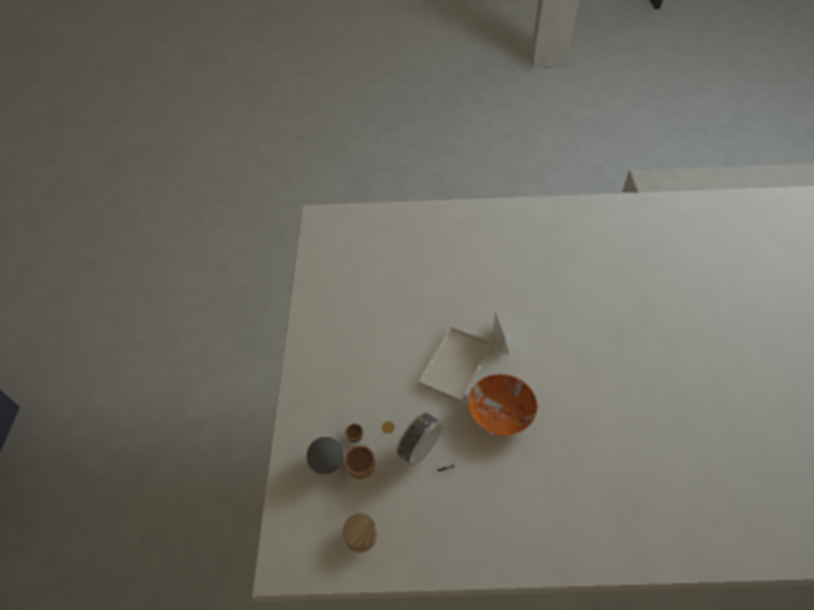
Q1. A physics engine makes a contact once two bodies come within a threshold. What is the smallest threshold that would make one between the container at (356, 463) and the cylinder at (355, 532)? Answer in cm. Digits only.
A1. 6.4

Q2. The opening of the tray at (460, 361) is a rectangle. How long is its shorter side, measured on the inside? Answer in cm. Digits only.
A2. 8.2

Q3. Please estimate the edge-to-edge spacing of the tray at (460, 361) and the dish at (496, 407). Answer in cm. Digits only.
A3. 1.7

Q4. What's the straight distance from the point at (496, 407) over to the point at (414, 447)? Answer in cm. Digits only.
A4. 19.5

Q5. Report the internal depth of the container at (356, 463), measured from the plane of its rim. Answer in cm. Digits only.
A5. 2.2

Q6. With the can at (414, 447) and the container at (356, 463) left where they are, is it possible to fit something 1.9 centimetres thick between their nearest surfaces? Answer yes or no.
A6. yes

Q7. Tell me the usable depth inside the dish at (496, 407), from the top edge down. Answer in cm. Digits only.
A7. 3.1

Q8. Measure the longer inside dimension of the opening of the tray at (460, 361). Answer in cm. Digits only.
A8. 13.4

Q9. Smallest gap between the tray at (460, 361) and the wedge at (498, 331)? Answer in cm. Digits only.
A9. 1.3

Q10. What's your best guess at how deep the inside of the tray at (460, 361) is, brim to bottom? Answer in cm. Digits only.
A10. 1.0

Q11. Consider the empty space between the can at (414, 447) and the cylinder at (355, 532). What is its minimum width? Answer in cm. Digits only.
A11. 10.4

